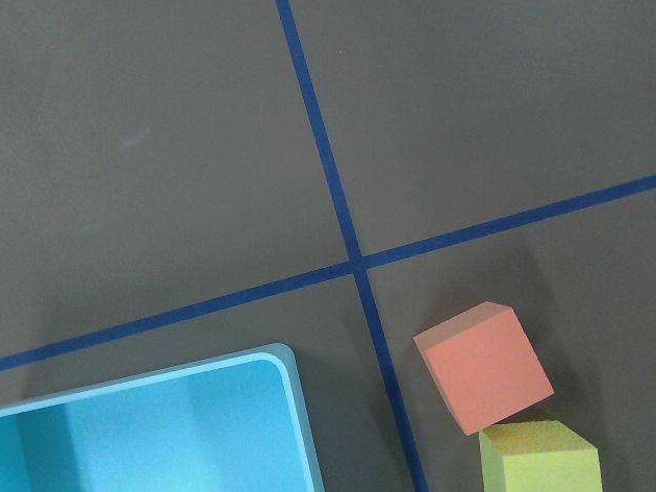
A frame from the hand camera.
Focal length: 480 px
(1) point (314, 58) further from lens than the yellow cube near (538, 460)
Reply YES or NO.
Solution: YES.
